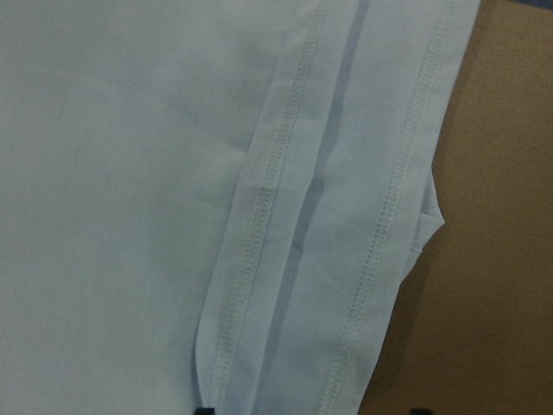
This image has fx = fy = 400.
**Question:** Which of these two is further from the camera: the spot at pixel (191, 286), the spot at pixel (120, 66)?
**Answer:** As for the spot at pixel (191, 286) and the spot at pixel (120, 66), the farther away is the spot at pixel (120, 66).

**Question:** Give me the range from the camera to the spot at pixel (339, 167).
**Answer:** The spot at pixel (339, 167) is at a depth of 208 millimeters.

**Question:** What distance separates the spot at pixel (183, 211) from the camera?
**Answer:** The camera sees the spot at pixel (183, 211) at a depth of 209 millimeters.

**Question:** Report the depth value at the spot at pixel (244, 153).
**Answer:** The spot at pixel (244, 153) lies at roughly 214 millimeters from the camera.

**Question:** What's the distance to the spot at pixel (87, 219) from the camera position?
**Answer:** The image puts the spot at pixel (87, 219) at a depth of 212 millimeters.

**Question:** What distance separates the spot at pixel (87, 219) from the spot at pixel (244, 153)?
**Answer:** The spot at pixel (87, 219) and the spot at pixel (244, 153) sit about 90 millimeters from each other.

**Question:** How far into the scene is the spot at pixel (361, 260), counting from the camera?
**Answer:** The spot at pixel (361, 260) is at a depth of 196 millimeters.

